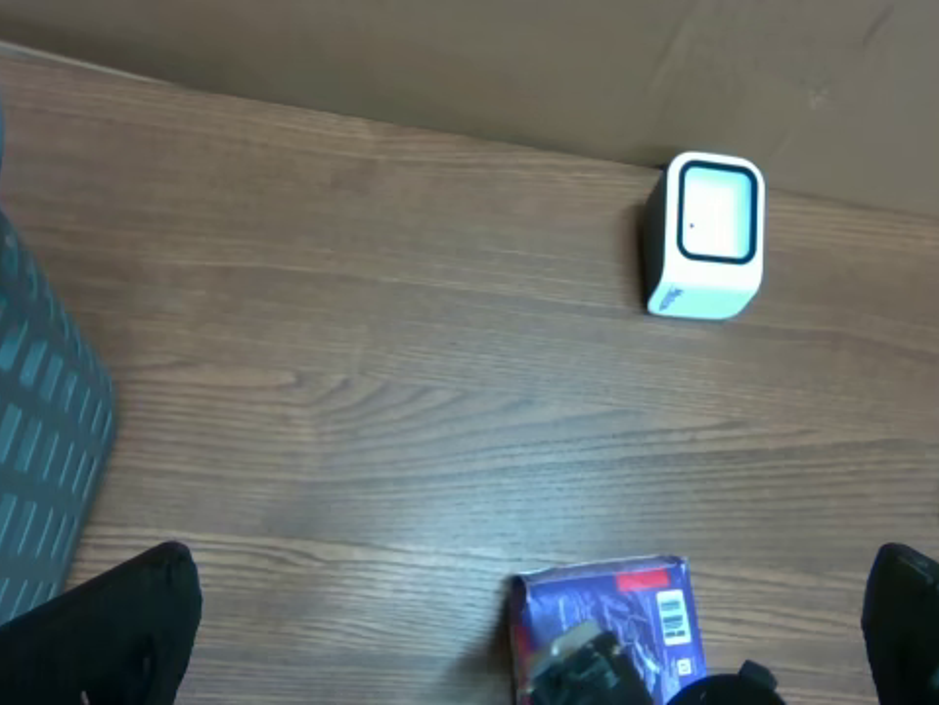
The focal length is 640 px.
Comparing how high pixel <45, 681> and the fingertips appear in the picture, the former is lower.
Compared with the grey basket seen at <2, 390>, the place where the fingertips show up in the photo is lower.
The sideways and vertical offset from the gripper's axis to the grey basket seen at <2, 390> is 23.6 centimetres left and 6.8 centimetres down.
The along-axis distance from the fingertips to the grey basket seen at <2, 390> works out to 17.8 centimetres.
